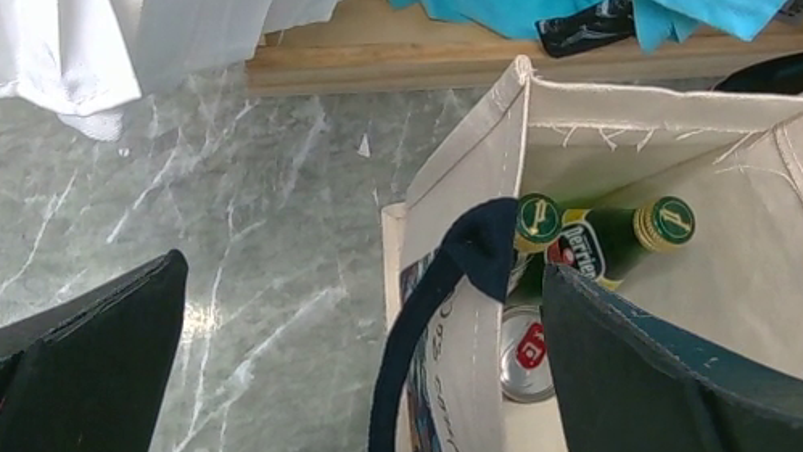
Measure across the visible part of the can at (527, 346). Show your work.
True span: about 5.0 cm
Edge pixels: (527, 306), (527, 401)
Span in pixels = 401 - 306 = 95 px
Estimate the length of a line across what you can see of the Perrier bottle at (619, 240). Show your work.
True span: about 4.0 cm
Edge pixels: (615, 208), (624, 275)
Span in pixels = sqrt((624 - 615)^2 + (275 - 208)^2) = 68 px
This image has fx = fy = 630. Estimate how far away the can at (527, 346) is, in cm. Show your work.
Depth = focal length * true span / span in pixels = 630 * 5.0 / 95 = 33.2 cm
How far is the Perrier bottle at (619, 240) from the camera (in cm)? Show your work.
Depth = focal length * true span / span in pixels = 630 * 4.0 / 68 = 37.1 cm
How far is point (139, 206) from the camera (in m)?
0.447
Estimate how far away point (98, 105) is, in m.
0.178
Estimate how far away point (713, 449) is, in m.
0.070
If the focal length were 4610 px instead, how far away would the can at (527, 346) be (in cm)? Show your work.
Depth = focal length * true span / span in pixels = 4610 * 5.0 / 95 = 242.6 cm
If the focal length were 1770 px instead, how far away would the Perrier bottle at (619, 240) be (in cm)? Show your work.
Depth = focal length * true span / span in pixels = 1770 * 4.0 / 68 = 104.1 cm
